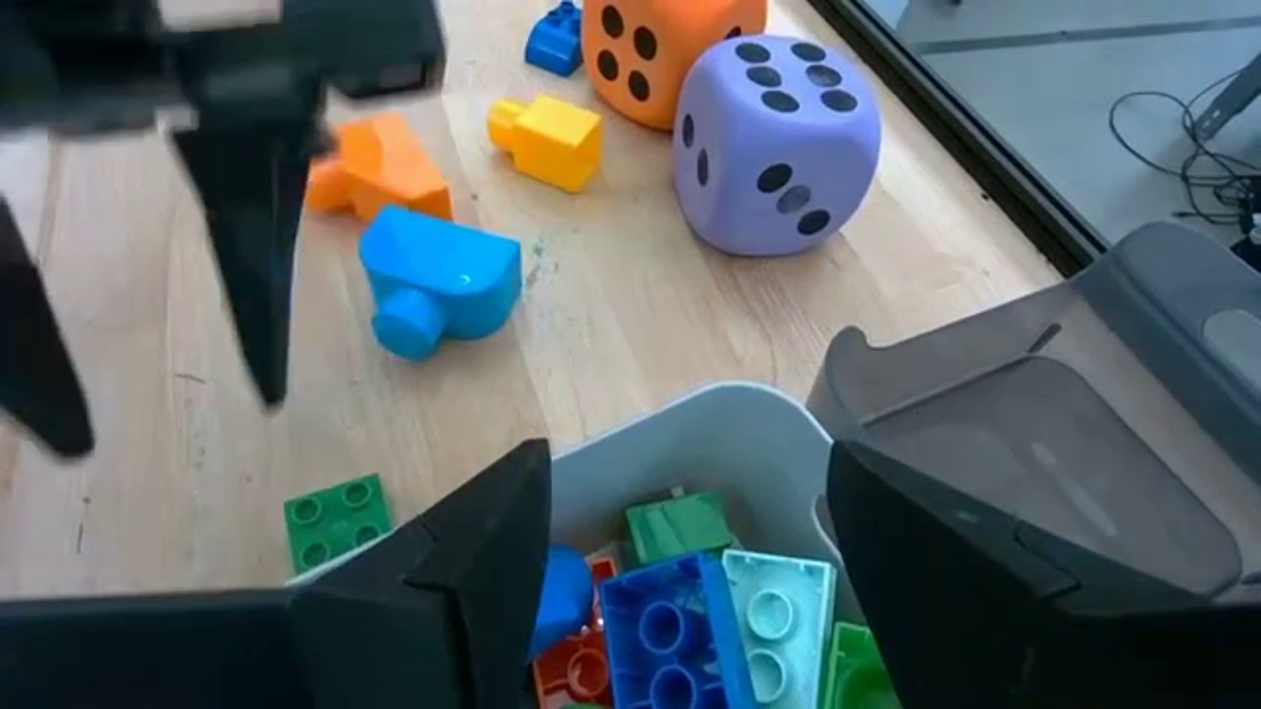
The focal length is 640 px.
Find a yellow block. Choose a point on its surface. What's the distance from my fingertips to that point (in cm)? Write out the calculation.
Where the fingertips would meet: at (695, 467), depth ~ 10.9 cm
Yellow block: at (544, 130), depth ~ 31.7 cm
Forward = object depth - fingertip depth = 31.7 - 10.9 = 20.8 cm
Right of the fingertips ~ -5.5 cm
Down from the fingertips ~ -13.2 cm
Distance = sqrt(forward**2 + right**2 + down**2) = sqrt(20.8**2 + (-5.5)**2 + (-13.2)**2) = 25.2 cm
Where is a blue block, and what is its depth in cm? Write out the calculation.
Location: (444, 268)
Edges: (368, 272), (510, 314)
Size in the image = sqrt((510 - 368)**2 + (314 - 272)**2) = 148 px
Physical size ~ 5.9 cm
Depth = focal length * physical size / size in the image = 640 * 5.9 / 148 = 25.5 cm
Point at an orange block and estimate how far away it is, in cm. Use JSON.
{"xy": [383, 174], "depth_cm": 28.8}
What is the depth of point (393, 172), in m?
0.289
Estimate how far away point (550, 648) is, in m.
0.181
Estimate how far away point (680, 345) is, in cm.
28.9
